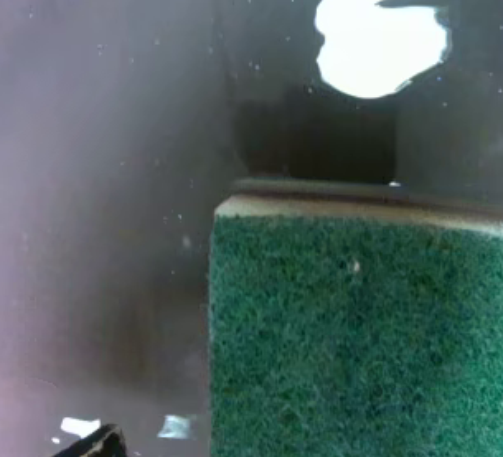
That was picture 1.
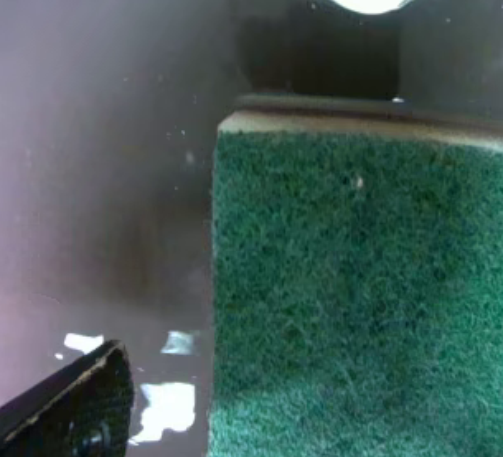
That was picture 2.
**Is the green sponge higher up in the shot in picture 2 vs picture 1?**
yes

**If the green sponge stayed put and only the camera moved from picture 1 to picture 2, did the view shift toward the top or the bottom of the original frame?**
the bottom

